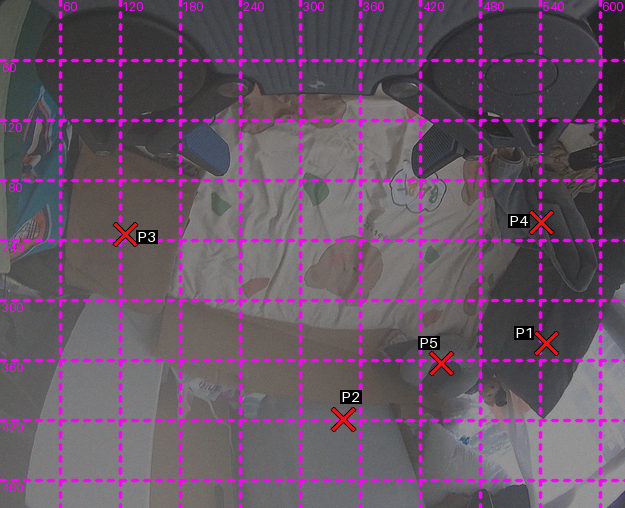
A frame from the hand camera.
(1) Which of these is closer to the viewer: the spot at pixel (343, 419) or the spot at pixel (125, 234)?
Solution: the spot at pixel (125, 234)
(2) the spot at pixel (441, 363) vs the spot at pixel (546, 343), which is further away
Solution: the spot at pixel (441, 363)
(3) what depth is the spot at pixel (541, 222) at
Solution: approx. 23.7 inches
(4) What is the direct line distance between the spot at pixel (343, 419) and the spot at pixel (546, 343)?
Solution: approx. 26.8 inches
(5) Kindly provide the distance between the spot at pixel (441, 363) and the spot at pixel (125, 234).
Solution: approx. 38.4 inches
